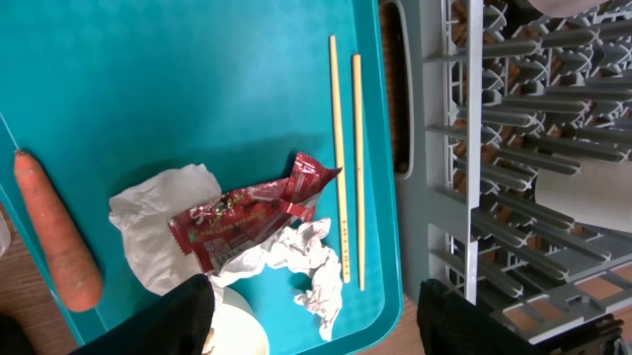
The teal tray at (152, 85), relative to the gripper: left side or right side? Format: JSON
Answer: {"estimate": "left"}
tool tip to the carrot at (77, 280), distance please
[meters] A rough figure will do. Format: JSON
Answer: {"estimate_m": 0.24}
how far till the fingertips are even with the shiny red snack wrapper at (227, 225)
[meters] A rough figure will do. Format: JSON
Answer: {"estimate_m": 0.14}
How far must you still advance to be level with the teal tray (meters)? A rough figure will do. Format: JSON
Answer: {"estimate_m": 0.18}
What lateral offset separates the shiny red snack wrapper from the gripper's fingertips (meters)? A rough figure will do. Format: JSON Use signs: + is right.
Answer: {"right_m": -0.07}
